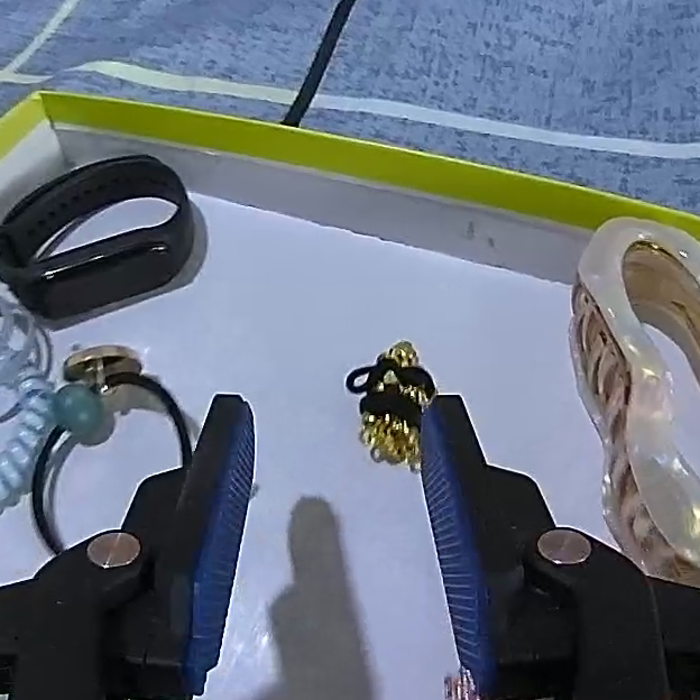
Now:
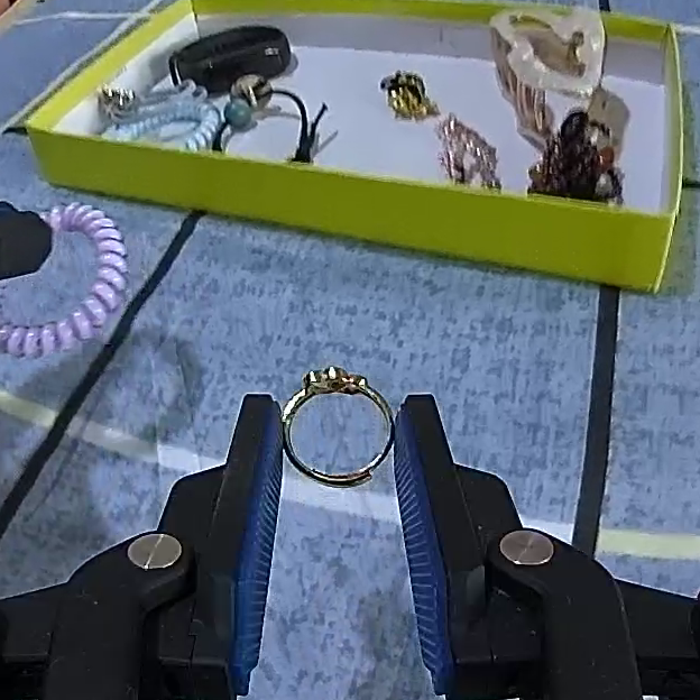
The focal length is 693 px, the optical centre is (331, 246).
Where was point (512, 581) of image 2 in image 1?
on the gripper
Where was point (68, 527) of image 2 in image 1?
out of view
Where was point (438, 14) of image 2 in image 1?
[471, 191]
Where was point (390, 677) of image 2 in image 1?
out of view
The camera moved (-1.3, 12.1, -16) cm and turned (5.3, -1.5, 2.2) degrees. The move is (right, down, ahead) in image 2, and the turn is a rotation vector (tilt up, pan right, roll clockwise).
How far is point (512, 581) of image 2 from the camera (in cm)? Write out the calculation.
Same point in image 1: it moves with the camera, so can't triangulate
Estimated depth ≈ 7.2 cm
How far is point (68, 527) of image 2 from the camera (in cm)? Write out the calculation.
Same point in image 1: out of view, so can't triangulate
Estimated depth ≈ 18.0 cm
